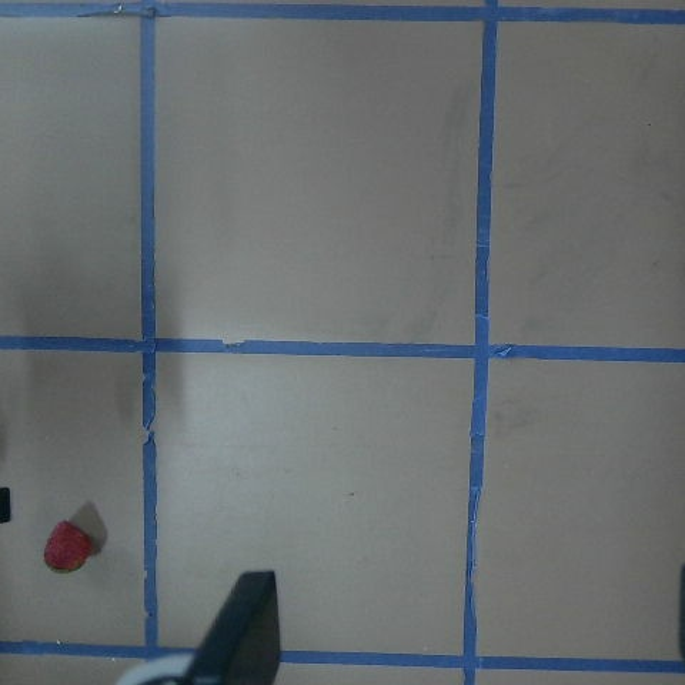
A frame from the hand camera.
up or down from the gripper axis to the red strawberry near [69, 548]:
down
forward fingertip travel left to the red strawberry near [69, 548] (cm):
30
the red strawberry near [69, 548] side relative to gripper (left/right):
left
